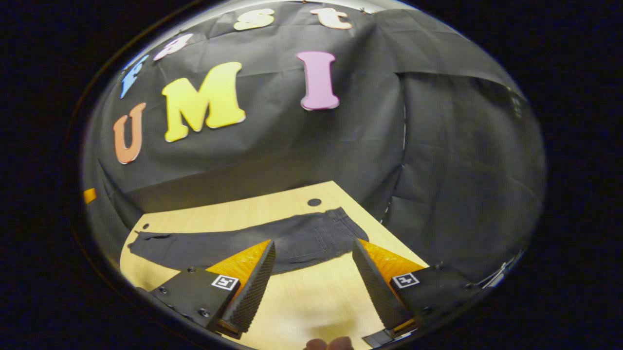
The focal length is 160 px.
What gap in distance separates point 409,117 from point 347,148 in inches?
17.29

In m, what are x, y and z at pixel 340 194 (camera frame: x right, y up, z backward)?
(0.116, -0.072, -0.638)

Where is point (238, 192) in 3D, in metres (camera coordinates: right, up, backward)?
(-0.332, -0.071, -0.643)

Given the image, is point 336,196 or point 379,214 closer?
point 336,196

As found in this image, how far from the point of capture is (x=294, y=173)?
698 millimetres

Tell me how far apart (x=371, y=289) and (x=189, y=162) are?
0.733 metres

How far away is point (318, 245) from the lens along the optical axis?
37.0cm

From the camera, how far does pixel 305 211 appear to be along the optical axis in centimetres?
53.8

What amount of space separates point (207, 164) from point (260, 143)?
255 mm

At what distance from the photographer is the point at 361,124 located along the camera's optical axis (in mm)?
710

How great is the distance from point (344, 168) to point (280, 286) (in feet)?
2.131

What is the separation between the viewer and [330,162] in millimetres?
737

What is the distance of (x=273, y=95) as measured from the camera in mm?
538

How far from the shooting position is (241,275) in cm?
7.5

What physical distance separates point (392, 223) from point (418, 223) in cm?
19.7

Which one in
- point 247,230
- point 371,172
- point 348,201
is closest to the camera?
point 247,230

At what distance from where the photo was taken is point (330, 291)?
23.9cm

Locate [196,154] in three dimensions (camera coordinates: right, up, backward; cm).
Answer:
(-48.1, 11.3, -51.2)

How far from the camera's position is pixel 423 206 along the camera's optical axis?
2.431 feet

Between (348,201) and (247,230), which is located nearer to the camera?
(247,230)

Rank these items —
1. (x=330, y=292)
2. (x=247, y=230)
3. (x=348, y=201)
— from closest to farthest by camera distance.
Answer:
1. (x=330, y=292)
2. (x=247, y=230)
3. (x=348, y=201)

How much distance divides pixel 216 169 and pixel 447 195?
113.6 centimetres

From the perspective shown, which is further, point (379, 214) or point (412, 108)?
point (379, 214)
